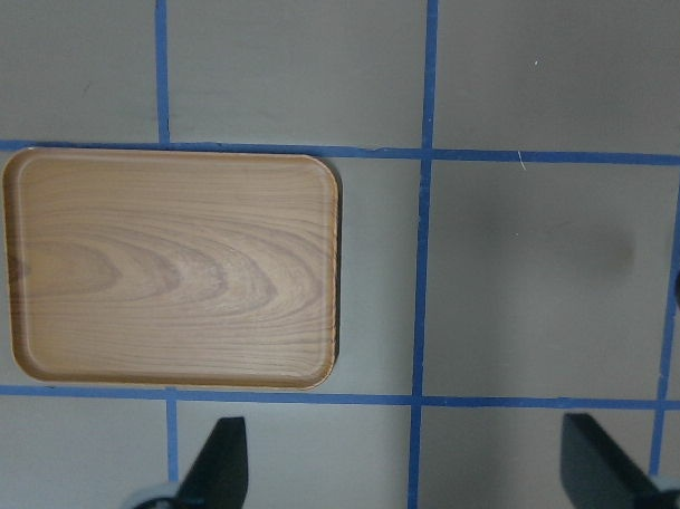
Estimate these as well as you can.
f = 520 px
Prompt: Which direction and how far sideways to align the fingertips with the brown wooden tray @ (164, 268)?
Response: 20.2 cm to the left

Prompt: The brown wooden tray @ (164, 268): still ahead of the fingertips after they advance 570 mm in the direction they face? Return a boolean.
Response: false

